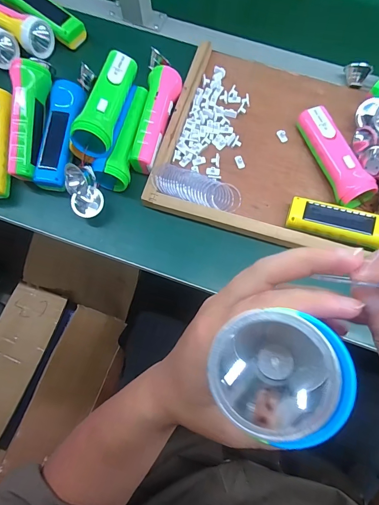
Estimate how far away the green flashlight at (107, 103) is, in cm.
42.8
